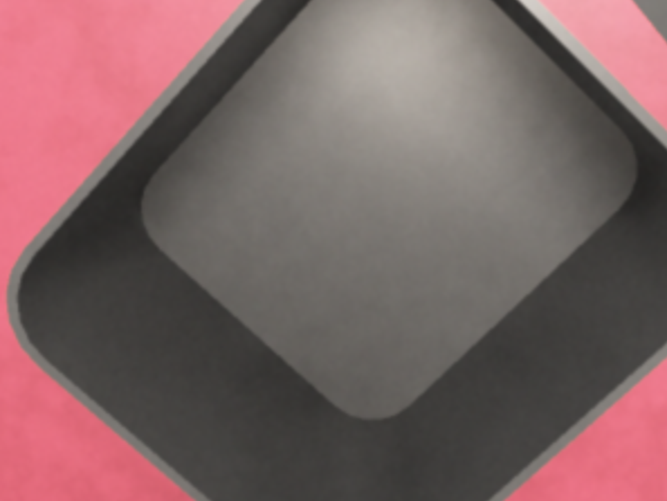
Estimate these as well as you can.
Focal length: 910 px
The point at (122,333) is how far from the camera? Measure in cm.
21.7 cm.
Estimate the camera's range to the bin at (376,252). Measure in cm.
26.0 cm.
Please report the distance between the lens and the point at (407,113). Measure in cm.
24.8 cm.
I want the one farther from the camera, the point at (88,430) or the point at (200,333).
The point at (88,430).
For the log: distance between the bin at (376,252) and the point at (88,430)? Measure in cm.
10.8 cm.
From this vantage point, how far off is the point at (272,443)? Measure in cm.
23.0 cm.
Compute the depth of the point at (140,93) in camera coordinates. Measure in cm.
25.7 cm.
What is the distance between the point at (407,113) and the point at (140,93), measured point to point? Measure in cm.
7.6 cm.
